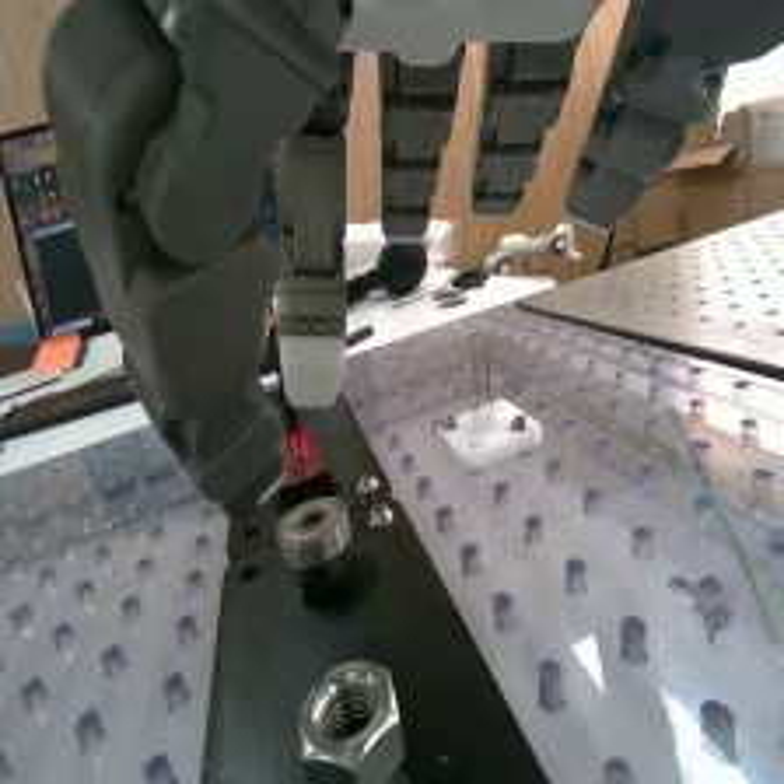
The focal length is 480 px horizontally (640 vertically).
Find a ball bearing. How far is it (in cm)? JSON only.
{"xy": [316, 530], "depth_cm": 15.2}
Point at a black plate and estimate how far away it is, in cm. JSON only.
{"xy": [253, 701], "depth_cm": 12.2}
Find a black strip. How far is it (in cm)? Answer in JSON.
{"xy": [418, 656], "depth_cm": 12.3}
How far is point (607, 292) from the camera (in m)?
0.422
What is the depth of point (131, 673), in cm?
15.4
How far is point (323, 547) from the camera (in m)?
0.150
